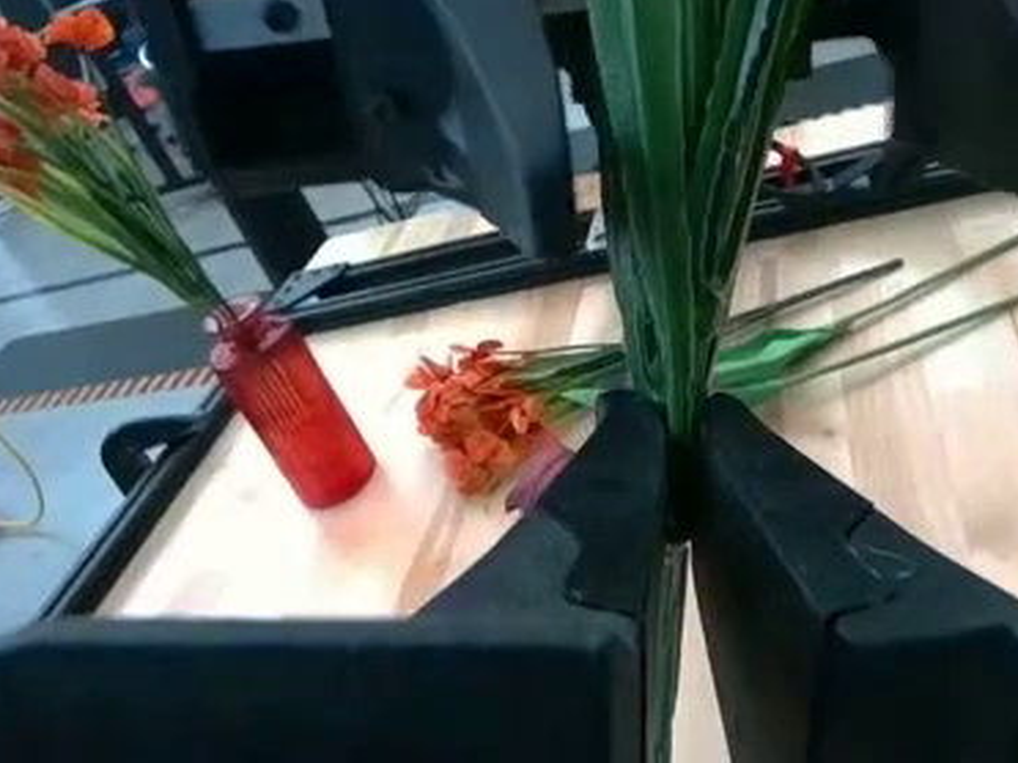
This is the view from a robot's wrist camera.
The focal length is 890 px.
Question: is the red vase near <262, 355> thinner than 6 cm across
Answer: yes

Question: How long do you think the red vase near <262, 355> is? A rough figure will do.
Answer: I make the red vase near <262, 355> about 14 cm.

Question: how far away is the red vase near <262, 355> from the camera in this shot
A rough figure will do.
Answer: Somewhere near 50 cm.

